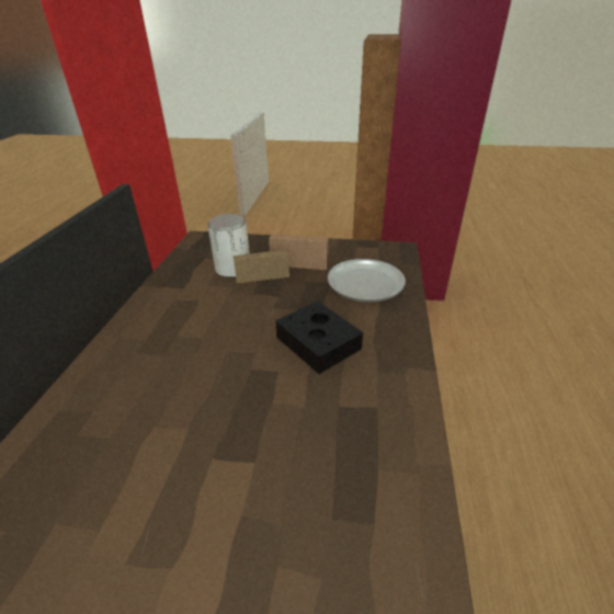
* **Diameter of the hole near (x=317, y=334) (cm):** 2.6 centimetres
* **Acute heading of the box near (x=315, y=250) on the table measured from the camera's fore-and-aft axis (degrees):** 79°
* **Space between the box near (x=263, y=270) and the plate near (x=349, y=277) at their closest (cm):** 8.1 centimetres
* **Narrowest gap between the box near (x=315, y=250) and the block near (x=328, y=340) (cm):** 16.4 centimetres
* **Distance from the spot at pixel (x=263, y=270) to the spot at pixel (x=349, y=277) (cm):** 17.1 centimetres
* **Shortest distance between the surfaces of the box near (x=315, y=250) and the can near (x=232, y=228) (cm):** 4.3 centimetres
